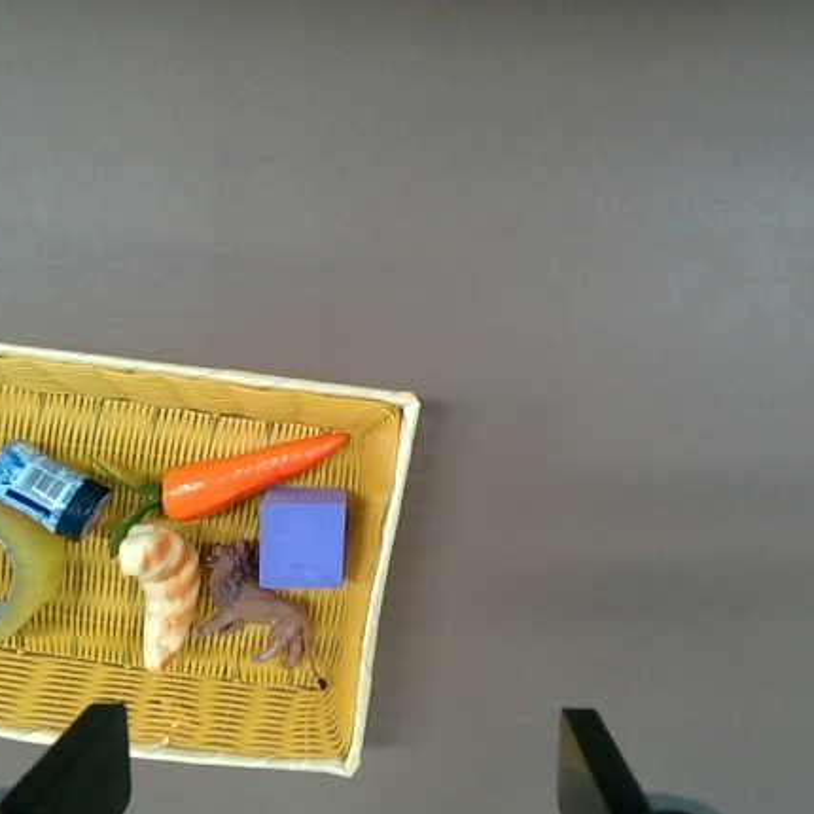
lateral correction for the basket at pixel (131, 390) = left
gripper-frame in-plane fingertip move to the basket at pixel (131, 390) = 18 centimetres left and 6 centimetres up
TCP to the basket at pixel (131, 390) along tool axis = 38 centimetres
